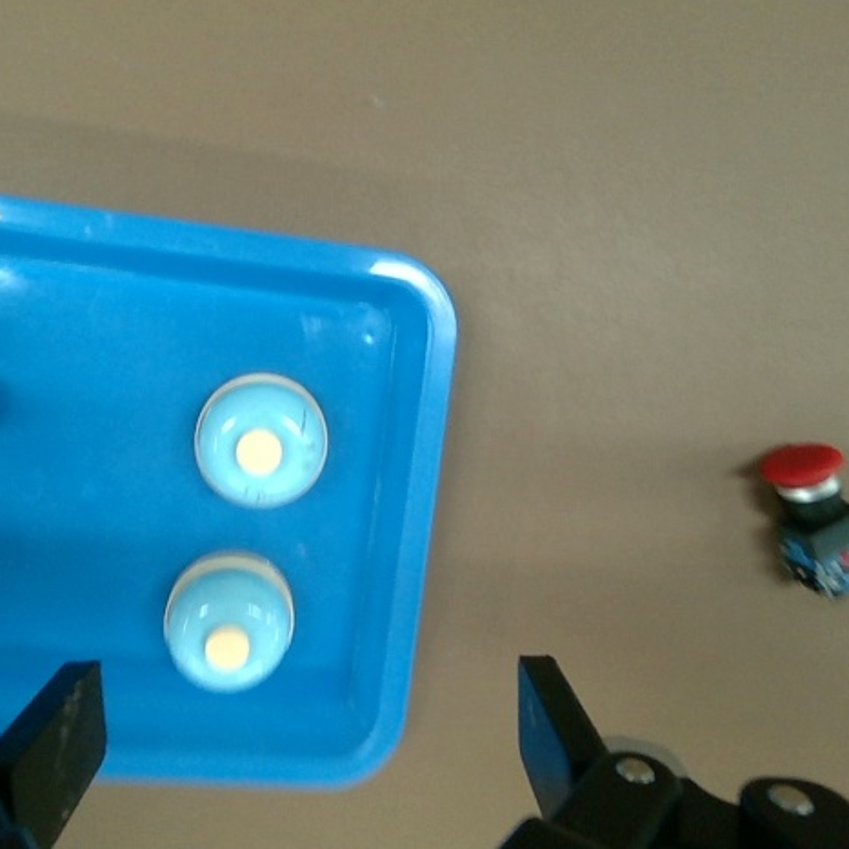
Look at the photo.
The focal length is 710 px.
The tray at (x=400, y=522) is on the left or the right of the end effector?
Should be right.
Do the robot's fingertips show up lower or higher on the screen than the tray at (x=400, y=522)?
The robot's fingertips are lower in the image.
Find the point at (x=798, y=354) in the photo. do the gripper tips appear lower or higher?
In the photo, the gripper tips appear lower than the point at (x=798, y=354).
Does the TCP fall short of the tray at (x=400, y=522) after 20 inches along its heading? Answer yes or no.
No
